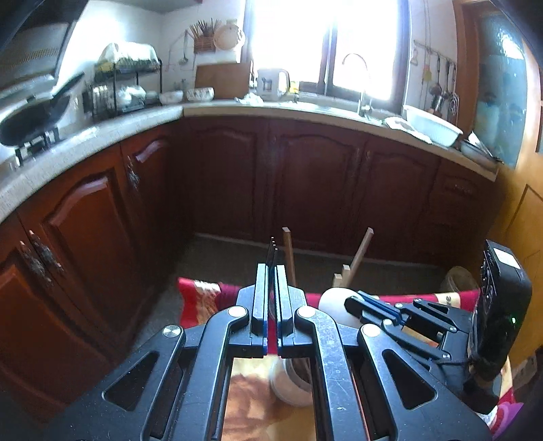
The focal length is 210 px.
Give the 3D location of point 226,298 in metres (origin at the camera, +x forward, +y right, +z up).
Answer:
(0.334, -0.071, -0.129)

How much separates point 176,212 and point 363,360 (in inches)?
40.37

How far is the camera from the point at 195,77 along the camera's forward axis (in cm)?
111.5

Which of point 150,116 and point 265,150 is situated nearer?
point 150,116

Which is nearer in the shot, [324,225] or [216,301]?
[216,301]

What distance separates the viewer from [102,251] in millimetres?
486

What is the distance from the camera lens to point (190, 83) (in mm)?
1133

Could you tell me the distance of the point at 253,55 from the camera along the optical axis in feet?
3.592

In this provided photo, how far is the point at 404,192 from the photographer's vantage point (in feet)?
2.750

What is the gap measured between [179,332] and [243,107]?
2.784ft

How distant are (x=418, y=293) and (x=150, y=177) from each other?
1455 mm

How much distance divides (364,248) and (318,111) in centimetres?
72.5

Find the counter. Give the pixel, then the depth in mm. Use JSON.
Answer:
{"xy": [102, 132], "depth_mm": 394}

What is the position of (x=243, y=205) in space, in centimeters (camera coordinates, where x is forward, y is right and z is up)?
(102.7, -12.3, 8.6)

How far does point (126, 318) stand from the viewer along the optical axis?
1.950ft

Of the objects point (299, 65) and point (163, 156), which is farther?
point (299, 65)

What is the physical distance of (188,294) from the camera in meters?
0.345

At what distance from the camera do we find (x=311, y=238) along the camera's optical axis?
1.086 meters
